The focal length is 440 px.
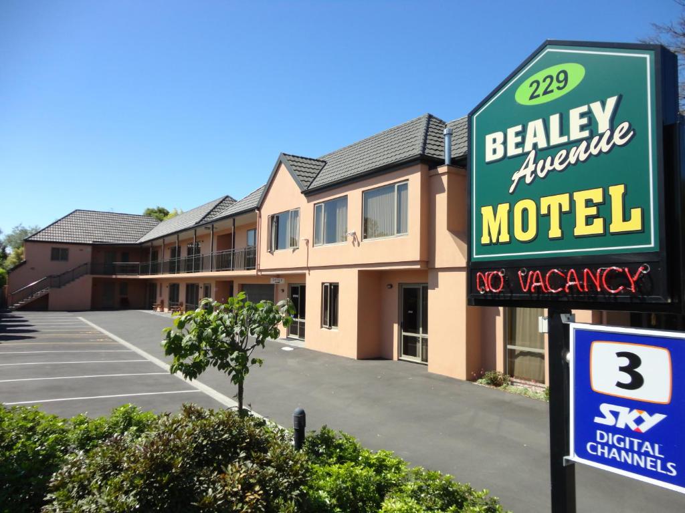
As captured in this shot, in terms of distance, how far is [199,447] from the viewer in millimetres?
4504

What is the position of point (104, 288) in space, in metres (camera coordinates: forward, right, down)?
(41.53, -22.61, 3.02)

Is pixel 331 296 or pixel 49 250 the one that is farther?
pixel 49 250

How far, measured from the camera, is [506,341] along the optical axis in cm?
1127

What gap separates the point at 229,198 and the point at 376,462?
32.0m

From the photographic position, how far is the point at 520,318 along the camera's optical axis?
11023mm

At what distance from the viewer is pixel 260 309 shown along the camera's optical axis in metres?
6.11

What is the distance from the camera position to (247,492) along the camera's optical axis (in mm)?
3838

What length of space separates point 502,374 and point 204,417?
8.24m

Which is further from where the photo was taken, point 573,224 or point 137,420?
point 137,420

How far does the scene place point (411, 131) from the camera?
48.0 feet

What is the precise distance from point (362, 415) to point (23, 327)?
23.3 metres

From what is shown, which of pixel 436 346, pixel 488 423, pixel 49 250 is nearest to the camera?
pixel 488 423

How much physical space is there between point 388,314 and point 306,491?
434 inches

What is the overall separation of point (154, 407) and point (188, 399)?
950 millimetres

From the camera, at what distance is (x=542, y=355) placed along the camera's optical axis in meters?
10.5

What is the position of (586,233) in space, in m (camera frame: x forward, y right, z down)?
(3.65, 2.04, -0.19)

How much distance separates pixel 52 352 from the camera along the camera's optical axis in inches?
627

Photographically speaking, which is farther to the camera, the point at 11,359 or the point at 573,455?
the point at 11,359

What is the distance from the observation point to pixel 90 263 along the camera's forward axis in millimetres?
40594

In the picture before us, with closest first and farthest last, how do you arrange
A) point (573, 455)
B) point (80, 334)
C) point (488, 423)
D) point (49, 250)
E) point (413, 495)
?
point (573, 455) < point (413, 495) < point (488, 423) < point (80, 334) < point (49, 250)

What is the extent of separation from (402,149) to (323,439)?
10.3 m

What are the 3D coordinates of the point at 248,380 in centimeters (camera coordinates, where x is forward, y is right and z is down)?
(1203, -259, 342)
